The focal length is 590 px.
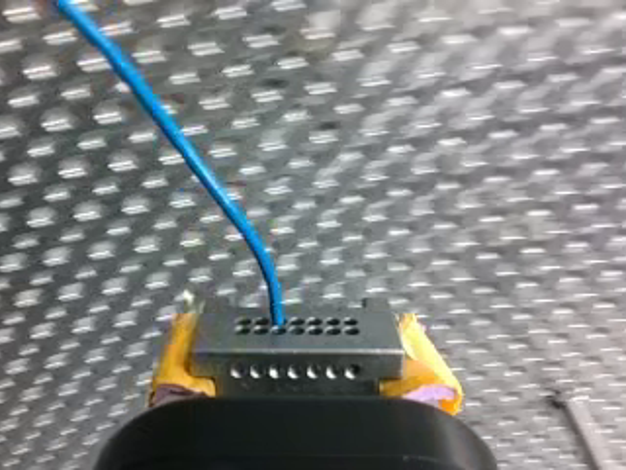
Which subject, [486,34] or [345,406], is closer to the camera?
[345,406]

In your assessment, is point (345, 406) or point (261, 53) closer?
point (345, 406)

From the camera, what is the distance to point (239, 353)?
12.0 cm

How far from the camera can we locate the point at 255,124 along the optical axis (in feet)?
0.752

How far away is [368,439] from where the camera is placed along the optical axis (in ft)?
0.271

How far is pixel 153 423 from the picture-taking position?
0.279 ft

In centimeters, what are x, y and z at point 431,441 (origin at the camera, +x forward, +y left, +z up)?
(8.3, -1.7, -2.9)

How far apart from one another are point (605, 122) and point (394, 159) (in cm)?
8.4

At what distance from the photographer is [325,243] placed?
0.862 ft

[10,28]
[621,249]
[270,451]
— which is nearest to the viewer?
[270,451]

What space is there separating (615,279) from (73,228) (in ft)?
0.821

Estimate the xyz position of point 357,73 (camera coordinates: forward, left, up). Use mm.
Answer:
(222, -16, 60)

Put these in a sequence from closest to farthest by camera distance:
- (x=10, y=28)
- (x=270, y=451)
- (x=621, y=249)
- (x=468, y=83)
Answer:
(x=270, y=451) → (x=10, y=28) → (x=468, y=83) → (x=621, y=249)

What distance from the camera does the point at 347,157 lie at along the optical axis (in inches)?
9.47

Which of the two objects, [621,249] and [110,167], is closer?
[110,167]

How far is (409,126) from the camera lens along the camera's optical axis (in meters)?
0.235

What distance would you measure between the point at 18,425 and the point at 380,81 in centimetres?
25.8

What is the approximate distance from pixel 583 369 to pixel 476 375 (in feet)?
0.190

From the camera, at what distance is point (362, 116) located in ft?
0.760

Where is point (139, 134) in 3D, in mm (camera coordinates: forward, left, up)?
(228, 67, 39)

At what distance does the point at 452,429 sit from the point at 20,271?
22.7 cm

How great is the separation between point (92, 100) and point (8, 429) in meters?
0.197

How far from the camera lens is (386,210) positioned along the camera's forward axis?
256mm
